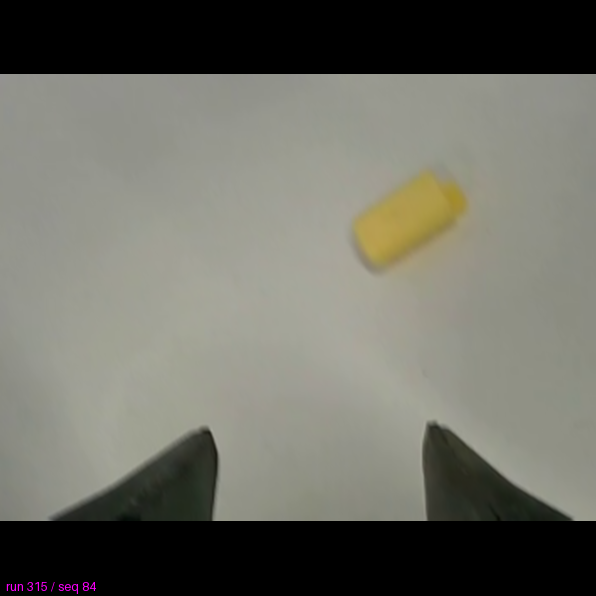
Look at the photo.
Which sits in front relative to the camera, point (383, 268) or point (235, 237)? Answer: point (383, 268)
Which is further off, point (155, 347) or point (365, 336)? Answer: point (155, 347)
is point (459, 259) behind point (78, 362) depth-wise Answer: no
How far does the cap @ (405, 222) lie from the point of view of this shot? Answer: 27.3 cm
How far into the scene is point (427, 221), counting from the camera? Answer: 27.0 cm
